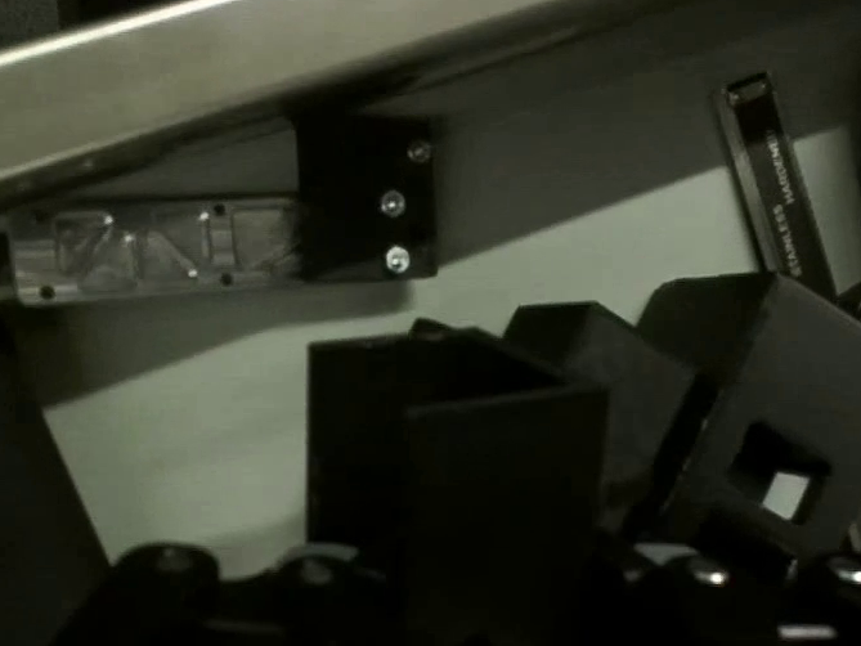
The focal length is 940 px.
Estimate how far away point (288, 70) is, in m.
0.148
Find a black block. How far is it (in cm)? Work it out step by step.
Pixel: (810, 381)
Endpoints: (757, 533), (788, 279)
Span in the image = √((788 - 757)² + (533 - 279)²) = 256 px
Physical span ≈ 5.4 cm
Depth = focal length · physical span / span in the image = 940 · 5.4 / 256 = 19.8 cm
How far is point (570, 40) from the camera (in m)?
0.231
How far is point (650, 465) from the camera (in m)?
0.204
